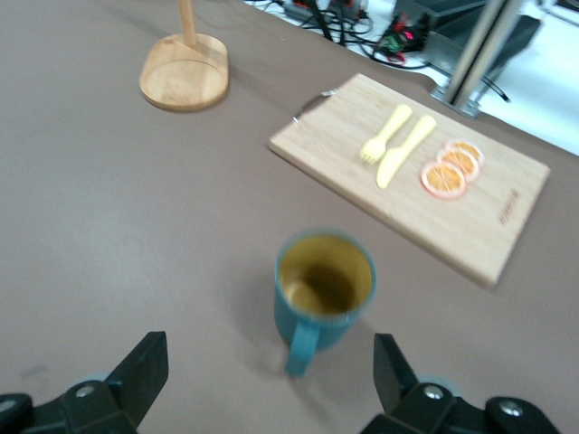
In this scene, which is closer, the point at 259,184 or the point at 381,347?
the point at 381,347

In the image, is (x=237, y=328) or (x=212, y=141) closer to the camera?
(x=237, y=328)

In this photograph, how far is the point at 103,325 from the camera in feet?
1.106

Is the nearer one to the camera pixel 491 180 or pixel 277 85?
pixel 491 180

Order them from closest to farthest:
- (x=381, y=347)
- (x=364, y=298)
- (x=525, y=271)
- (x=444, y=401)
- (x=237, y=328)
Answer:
(x=444, y=401)
(x=381, y=347)
(x=364, y=298)
(x=237, y=328)
(x=525, y=271)

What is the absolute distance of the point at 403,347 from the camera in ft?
1.139

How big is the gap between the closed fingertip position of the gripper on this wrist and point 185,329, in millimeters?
205

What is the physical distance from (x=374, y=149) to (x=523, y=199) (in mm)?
205

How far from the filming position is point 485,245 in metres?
0.410

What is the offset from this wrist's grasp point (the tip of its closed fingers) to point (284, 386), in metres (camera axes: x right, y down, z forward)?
(0.003, 0.089, 0.154)

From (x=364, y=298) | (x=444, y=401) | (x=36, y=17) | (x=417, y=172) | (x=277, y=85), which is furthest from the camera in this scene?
(x=36, y=17)

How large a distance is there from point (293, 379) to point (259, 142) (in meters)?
0.320

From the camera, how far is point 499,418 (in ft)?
0.302

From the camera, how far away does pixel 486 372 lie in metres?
0.339

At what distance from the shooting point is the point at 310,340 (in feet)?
0.788

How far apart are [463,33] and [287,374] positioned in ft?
2.226

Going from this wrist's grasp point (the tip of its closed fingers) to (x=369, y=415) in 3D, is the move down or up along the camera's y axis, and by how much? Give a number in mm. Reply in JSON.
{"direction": "down", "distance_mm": 111}

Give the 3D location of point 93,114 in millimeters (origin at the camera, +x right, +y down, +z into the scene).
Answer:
(-293, -157, 513)

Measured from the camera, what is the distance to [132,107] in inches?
20.79

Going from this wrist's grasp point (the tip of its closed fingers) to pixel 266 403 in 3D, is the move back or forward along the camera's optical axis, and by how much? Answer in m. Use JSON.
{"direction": "forward", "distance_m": 0.144}

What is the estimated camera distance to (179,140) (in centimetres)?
49.4

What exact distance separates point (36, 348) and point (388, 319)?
338mm

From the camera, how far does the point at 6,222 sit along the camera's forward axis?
39.5 cm

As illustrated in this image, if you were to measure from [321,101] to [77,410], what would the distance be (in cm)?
54.7

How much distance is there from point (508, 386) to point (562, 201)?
0.961ft

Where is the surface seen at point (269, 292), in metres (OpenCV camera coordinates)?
(-0.024, 0.076, 0.370)

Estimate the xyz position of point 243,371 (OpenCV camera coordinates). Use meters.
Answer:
(-0.045, 0.139, 0.323)
